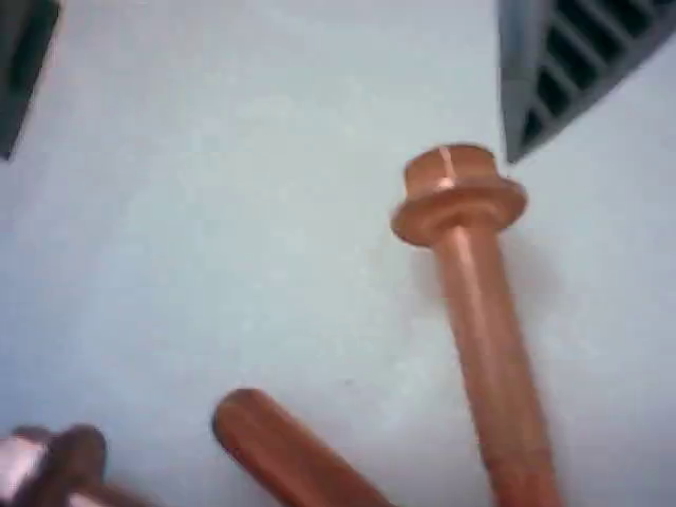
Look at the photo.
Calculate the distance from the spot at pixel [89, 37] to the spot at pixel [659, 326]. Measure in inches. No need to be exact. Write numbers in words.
Eight inches.
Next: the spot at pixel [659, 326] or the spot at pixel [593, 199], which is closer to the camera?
The spot at pixel [593, 199].
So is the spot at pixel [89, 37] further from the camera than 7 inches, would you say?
No.
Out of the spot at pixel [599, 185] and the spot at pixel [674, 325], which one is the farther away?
The spot at pixel [674, 325].
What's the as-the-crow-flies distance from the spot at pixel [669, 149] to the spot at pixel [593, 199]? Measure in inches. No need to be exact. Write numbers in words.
One inch.
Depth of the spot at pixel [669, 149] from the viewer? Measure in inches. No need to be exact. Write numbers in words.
Six inches.
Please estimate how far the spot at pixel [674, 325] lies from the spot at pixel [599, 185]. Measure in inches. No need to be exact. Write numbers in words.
Three inches.
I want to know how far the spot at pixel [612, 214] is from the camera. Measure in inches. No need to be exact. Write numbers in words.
Six inches.
